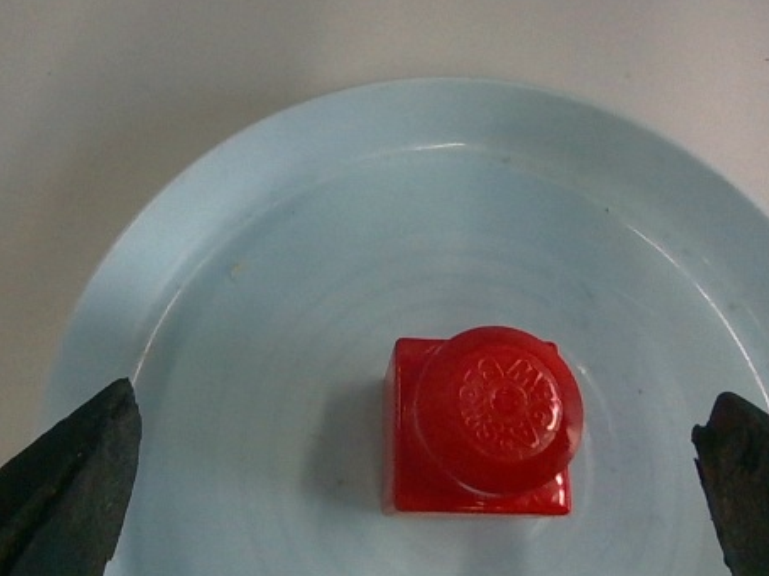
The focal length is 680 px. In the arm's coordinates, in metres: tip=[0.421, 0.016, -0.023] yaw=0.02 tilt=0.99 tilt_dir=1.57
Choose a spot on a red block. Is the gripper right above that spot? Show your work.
Red block: at (484, 421)
Going straight down, the gripper lands at: (413, 414)
Offset right in the picture ≈ 0.011 m
Offset up in the picture ≈ -0.001 m
Picture right, in the arm's axes = (cos(yaw), sin(yaw)) = (cos(0.02), sin(0.02)) = (1.000, 0.020)
Picture up, in the arm's axes = (-sin(yaw), cos(yaw)) = (-0.020, 1.000)
Move = offset right × picture right + offset up × picture up = 0.011 × (1.000, 0.020) + (-0.001) × (-0.020, 1.000) = (0.011, -0.001) m
Target = tip + move = (0.421, 0.016) + (0.011, -0.001) = (0.432, 0.015) m
Distance to move = √(0.011² + (-0.001)²) = 0.011 m
Lined up (within 0.02 m)? 0.011 < 0.02, so yes
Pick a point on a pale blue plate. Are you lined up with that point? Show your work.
Pale blue plate: at (232, 272)
Going straight down, the gripper lands at: (413, 414)
Offset right in the picture ≈ -0.040 m
Offset up in the picture ≈ 0.045 m
Picture right, in the arm's axes = (cos(yaw), sin(yaw)) = (cos(0.02), sin(0.02)) = (1.000, 0.020)
Picture up, in the arm's axes = (-sin(yaw), cos(yaw)) = (-0.020, 1.000)
Move = offset right × picture right + offset up × picture up = -0.040 × (1.000, 0.020) + 0.045 × (-0.020, 1.000) = (-0.041, 0.044) m
Target = tip + move = (0.421, 0.016) + (-0.041, 0.044) = (0.380, 0.060) m
Distance to move = √((-0.041)² + 0.044²) = 0.060 m
Lined up (within 0.02 m)? 0.060 ≥ 0.02, so no
